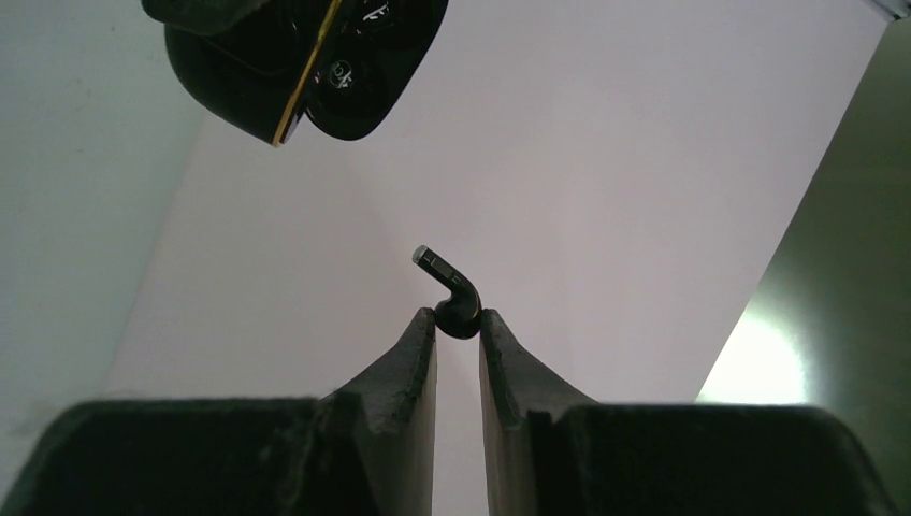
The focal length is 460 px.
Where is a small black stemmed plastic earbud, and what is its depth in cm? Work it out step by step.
Pixel: (449, 285)
Endpoints: (436, 253), (468, 338)
Size in the image = √((468 - 436)² + (338 - 253)²) = 91 px
Physical size ≈ 2.9 cm
Distance = focal length · physical size / size in the image = 460 · 2.9 / 91 = 14.7 cm
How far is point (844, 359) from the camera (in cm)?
133.7
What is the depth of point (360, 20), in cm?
10.8
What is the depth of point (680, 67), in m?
0.699
